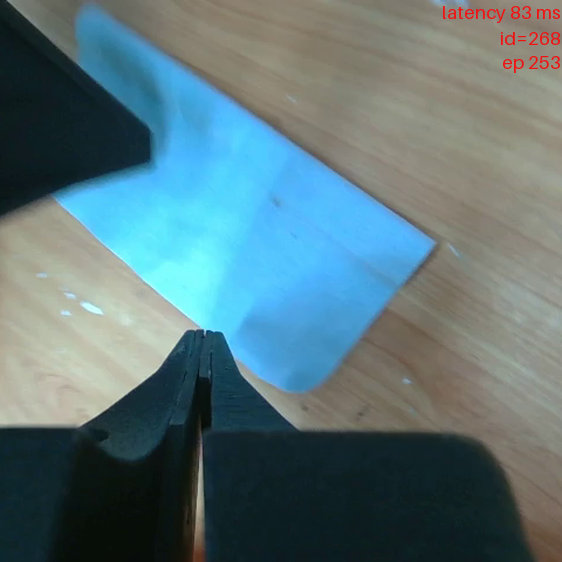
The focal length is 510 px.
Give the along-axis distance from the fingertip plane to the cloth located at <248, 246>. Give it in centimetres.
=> 3.1
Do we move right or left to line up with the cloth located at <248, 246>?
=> right
